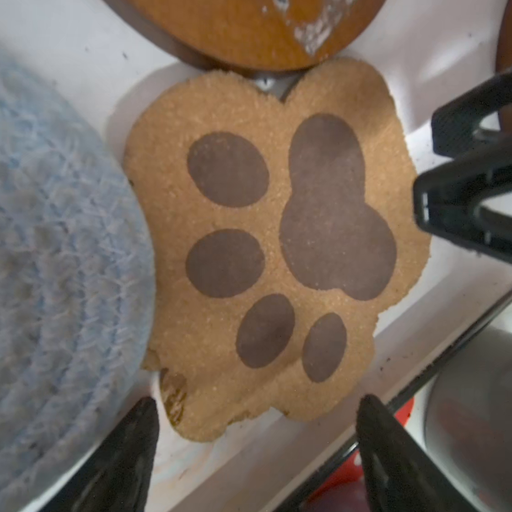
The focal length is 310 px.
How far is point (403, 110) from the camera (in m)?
0.12
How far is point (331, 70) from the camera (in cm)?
9.9
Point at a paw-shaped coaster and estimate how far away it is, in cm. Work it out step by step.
Position in the image: (272, 188)
Edge pixels: (265, 93), (298, 419)
Size in the image = sqrt((298 - 265)**2 + (419 - 93)**2) = 328 px
Real size ~ 10.7 cm
Distance from the camera = focal length * real size / size in the image = 310 * 10.7 / 328 = 10.1 cm
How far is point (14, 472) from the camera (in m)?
0.07
